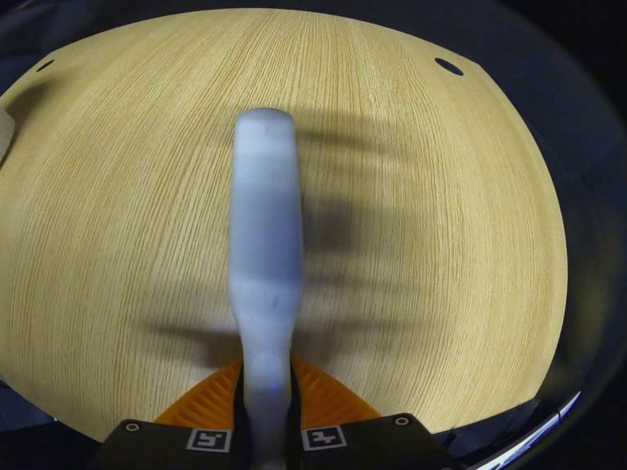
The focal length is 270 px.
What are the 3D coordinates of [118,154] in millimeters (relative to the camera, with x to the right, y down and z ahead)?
(-150, -77, 155)

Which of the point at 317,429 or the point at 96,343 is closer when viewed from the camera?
the point at 317,429

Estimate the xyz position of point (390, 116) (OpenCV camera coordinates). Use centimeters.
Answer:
(7.7, -12.2, 21.1)

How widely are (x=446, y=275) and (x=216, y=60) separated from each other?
0.30 metres

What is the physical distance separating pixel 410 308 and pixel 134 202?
0.689 feet

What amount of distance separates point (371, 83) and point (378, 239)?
0.610ft

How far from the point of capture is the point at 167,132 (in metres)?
0.17

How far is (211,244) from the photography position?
0.500ft

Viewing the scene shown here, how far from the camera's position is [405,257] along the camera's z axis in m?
0.17

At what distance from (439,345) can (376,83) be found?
27.3cm

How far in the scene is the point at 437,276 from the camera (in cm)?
17.5

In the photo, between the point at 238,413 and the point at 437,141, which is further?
the point at 437,141

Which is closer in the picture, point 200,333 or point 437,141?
point 200,333

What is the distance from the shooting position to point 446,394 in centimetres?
15.2

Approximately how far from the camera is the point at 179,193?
157mm

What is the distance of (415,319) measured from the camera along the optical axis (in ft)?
0.54

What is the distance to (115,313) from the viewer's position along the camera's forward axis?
128 mm

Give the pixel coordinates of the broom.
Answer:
(264, 225)
